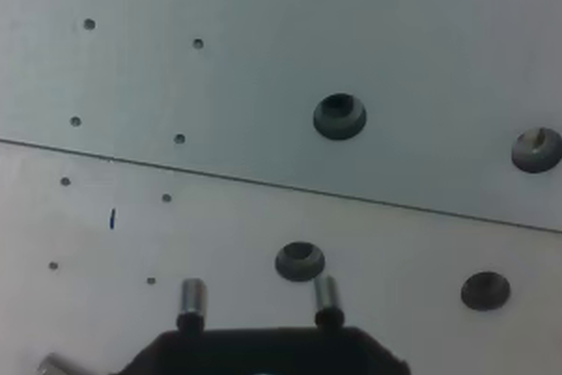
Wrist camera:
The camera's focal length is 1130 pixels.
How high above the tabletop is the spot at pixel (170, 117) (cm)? 0.0
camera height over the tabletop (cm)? 34.5
